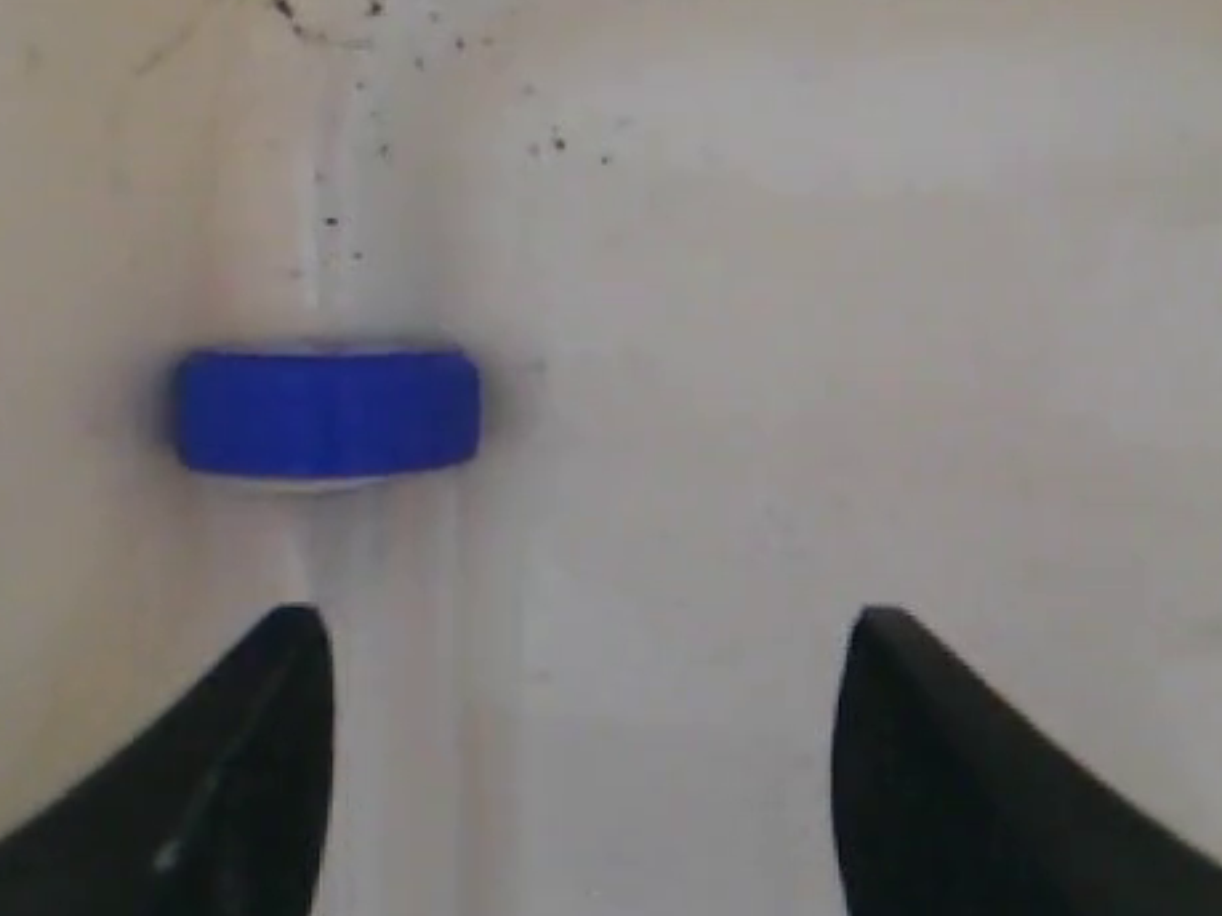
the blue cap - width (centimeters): 1.4
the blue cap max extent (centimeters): 3.4
